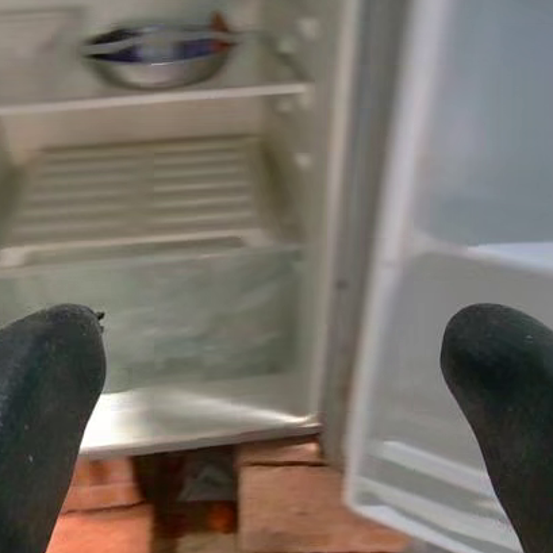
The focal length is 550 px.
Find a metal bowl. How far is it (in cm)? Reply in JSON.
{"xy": [157, 54], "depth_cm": 50.9}
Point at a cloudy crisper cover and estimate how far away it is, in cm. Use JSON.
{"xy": [146, 317], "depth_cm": 70.0}
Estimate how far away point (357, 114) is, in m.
0.426
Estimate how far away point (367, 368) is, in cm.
46.4
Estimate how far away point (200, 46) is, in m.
0.517
